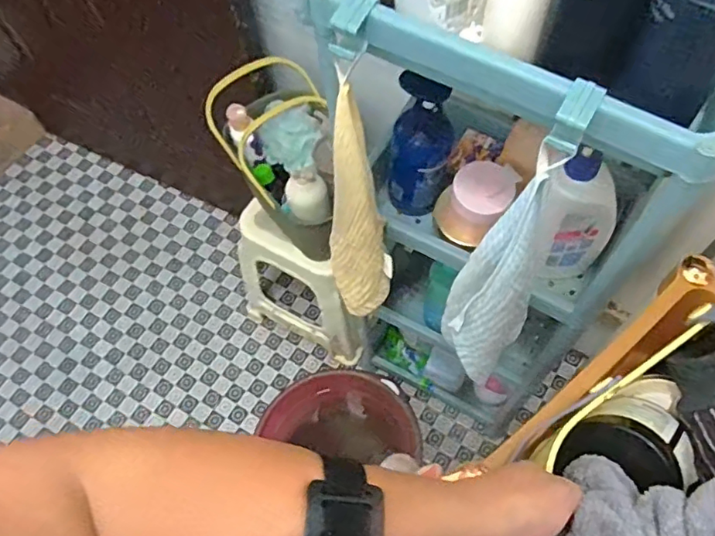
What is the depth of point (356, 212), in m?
0.631
